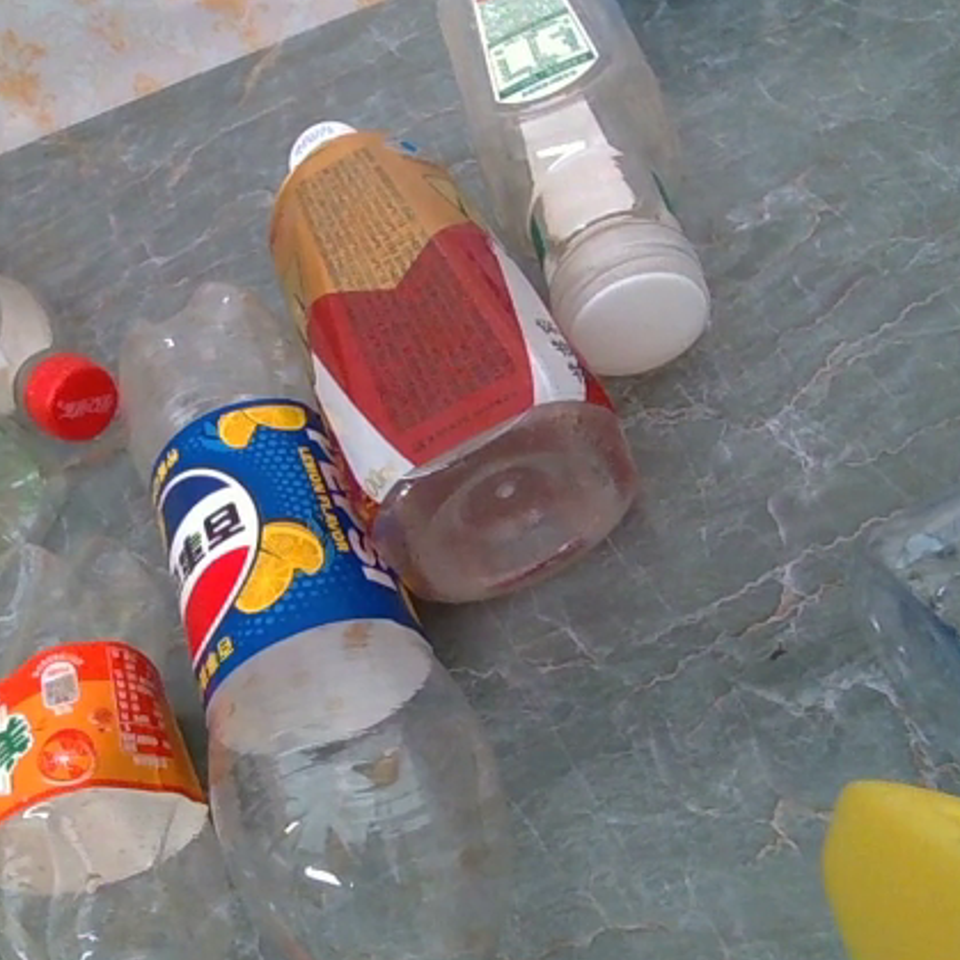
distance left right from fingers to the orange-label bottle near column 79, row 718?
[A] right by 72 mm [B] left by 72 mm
B
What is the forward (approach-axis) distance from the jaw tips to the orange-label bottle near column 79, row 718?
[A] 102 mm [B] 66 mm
A
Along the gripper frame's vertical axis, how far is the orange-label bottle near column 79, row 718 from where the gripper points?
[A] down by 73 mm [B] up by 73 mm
A
